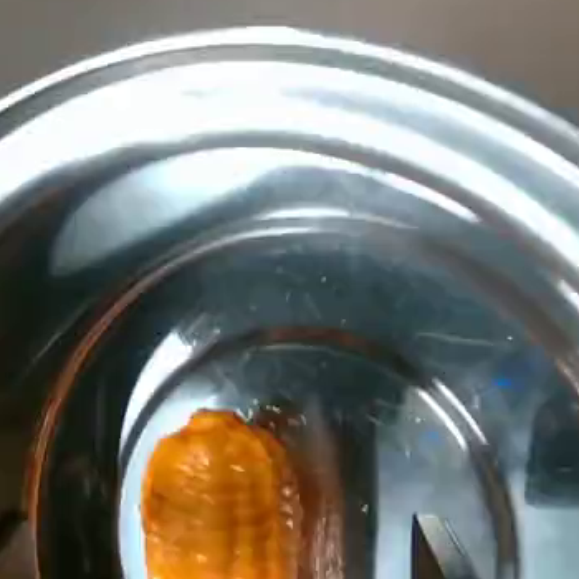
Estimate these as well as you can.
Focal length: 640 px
The orange corn cob at (222, 533) is at a depth of 17 cm.
You point straight at the orange corn cob at (222, 533) after moving 0 cm to the left and 1 cm down.
